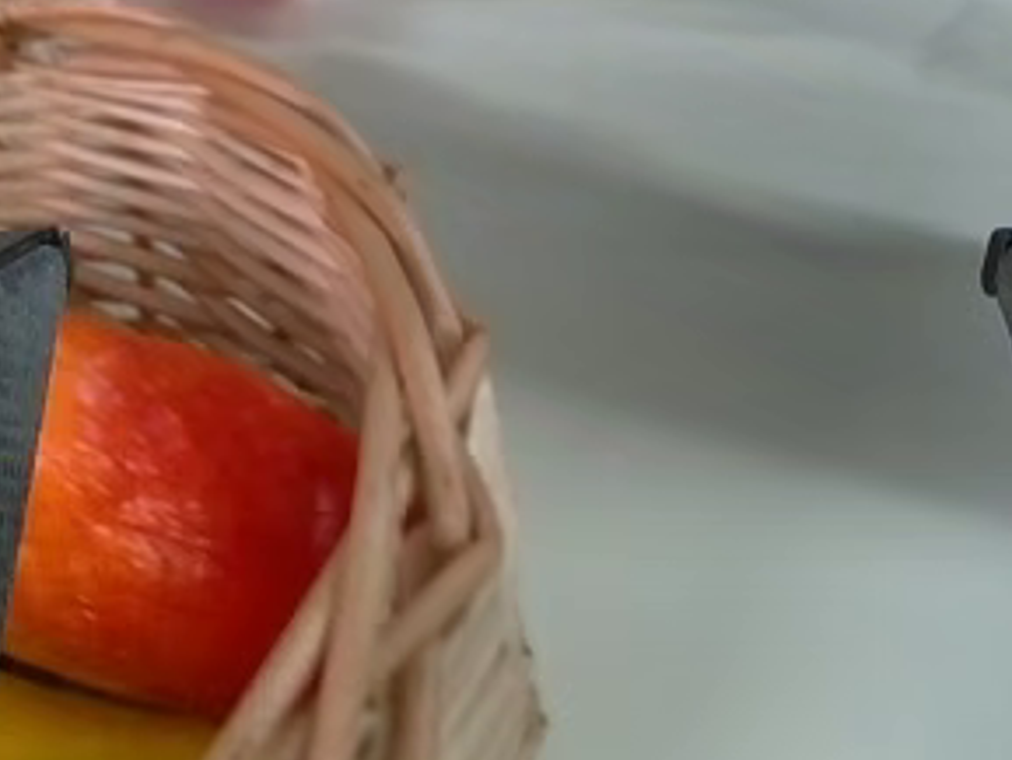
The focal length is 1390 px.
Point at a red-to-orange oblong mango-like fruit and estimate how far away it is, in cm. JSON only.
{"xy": [190, 481], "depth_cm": 20.1}
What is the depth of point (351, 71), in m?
0.40
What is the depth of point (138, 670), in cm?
19.8
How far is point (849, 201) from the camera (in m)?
0.36
